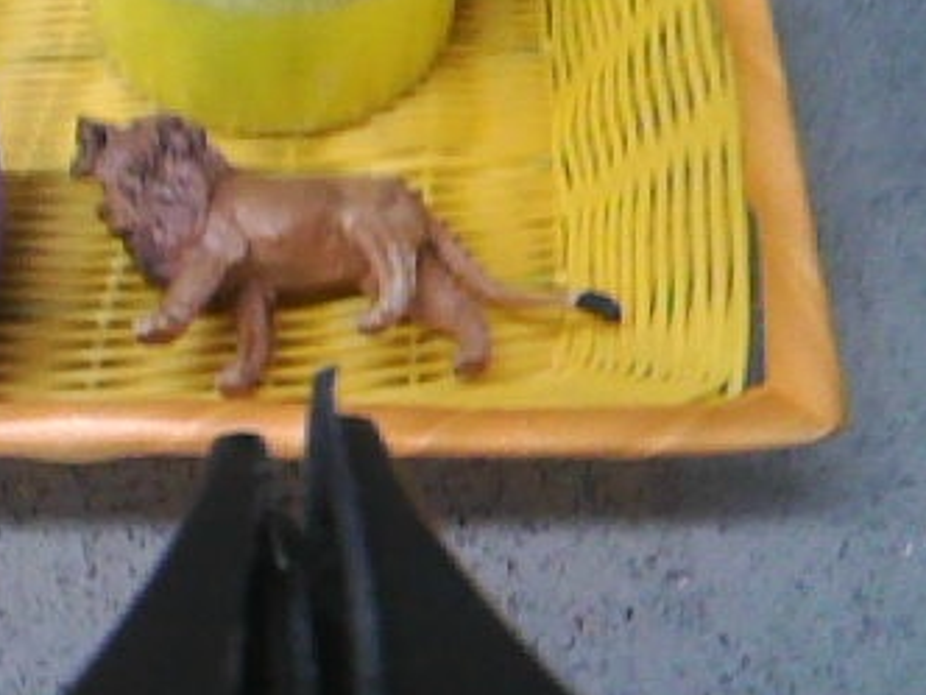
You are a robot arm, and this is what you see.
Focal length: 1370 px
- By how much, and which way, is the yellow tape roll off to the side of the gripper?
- 0.5 cm right.
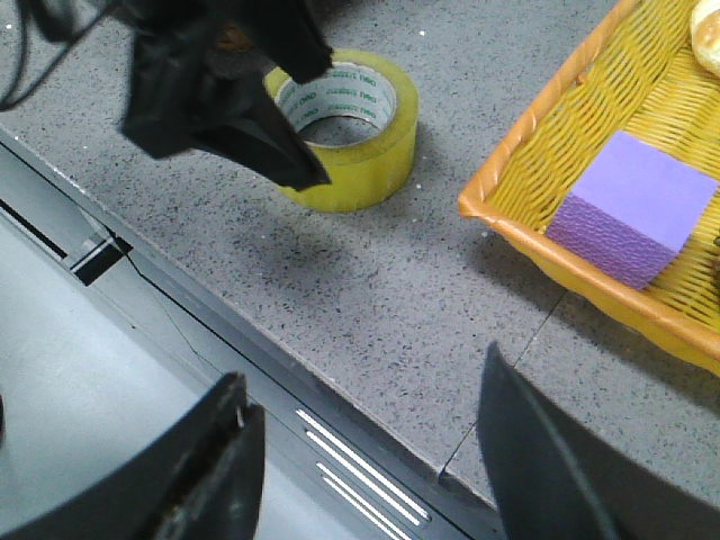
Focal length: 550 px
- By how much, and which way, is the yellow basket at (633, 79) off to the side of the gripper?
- 19.4 cm right.
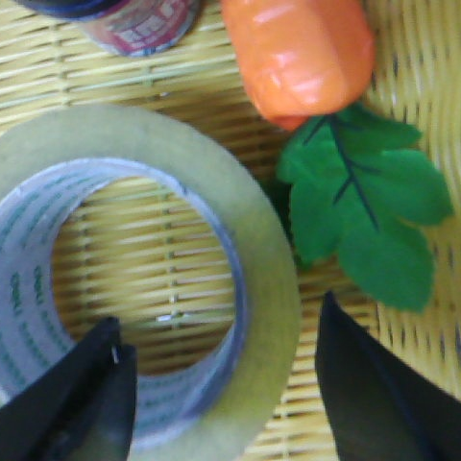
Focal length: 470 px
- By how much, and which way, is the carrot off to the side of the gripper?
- 2.3 cm right.
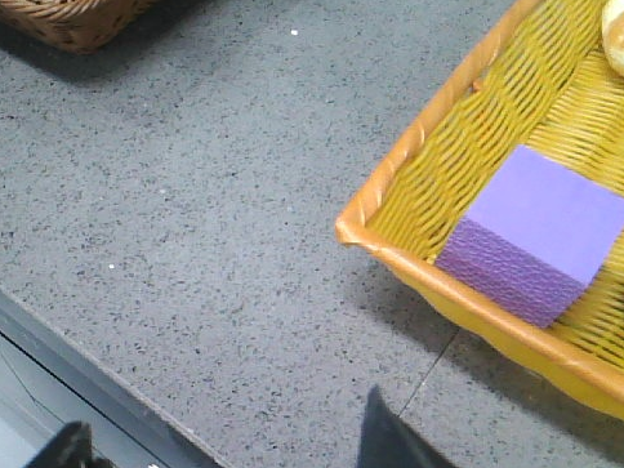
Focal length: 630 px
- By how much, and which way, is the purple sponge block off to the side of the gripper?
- 13.2 cm right.
